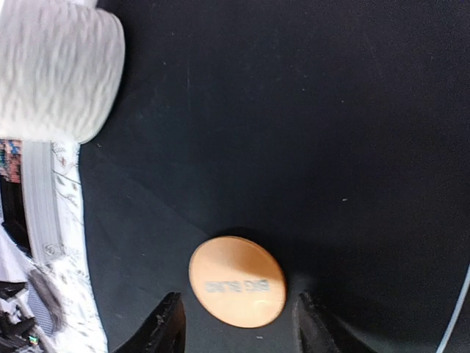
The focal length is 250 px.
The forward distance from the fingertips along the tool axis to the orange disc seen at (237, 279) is 0.014m.
